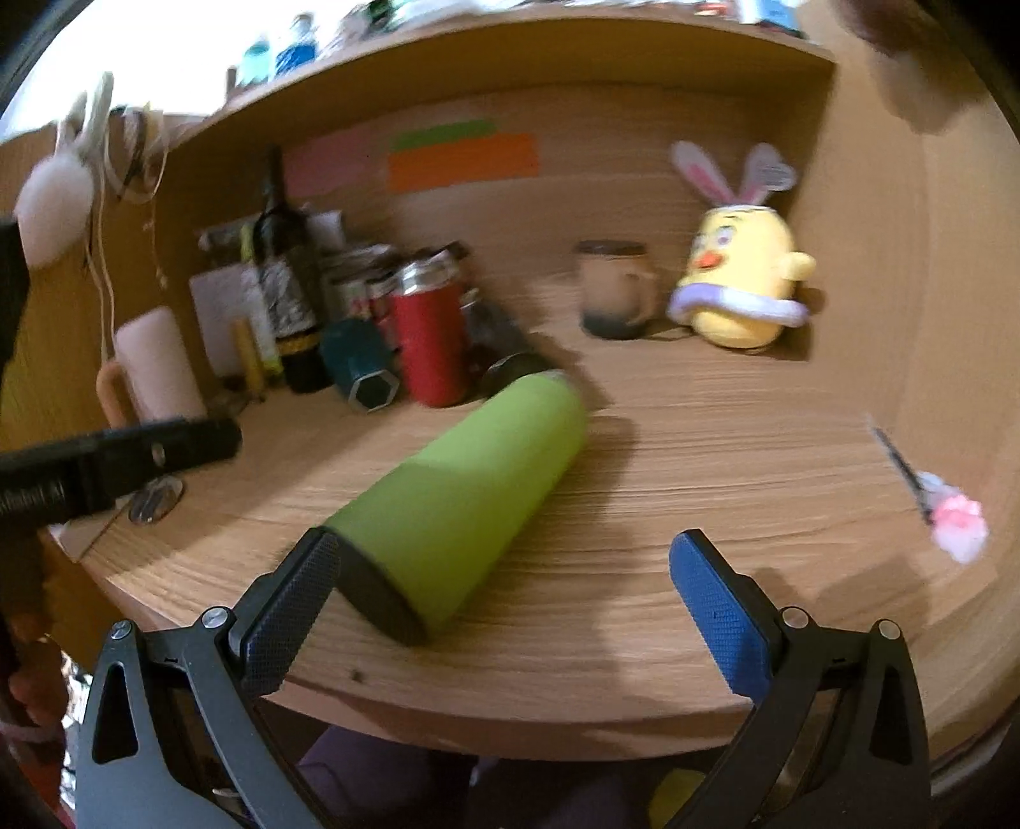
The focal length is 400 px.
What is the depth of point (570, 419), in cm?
23.1
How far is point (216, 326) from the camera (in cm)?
42.2
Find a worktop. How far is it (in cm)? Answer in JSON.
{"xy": [702, 458], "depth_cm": 24.9}
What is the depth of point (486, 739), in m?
0.12
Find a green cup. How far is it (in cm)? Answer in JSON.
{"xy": [469, 491], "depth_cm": 16.7}
